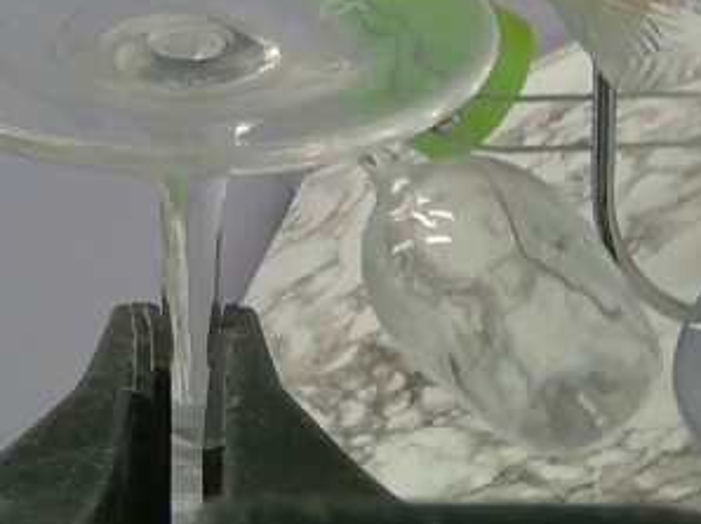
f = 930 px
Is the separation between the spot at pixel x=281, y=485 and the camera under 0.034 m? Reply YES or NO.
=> NO
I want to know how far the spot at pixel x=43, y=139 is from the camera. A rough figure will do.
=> Its depth is about 8 cm.
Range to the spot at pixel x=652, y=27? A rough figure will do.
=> I'd estimate 25 cm.
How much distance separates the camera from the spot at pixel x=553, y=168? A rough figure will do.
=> The camera is 73 cm from the spot at pixel x=553, y=168.
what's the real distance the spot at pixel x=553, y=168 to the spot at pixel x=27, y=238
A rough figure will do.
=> Approximately 54 cm.
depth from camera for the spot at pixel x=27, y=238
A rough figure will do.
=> It's roughly 94 cm from the lens.
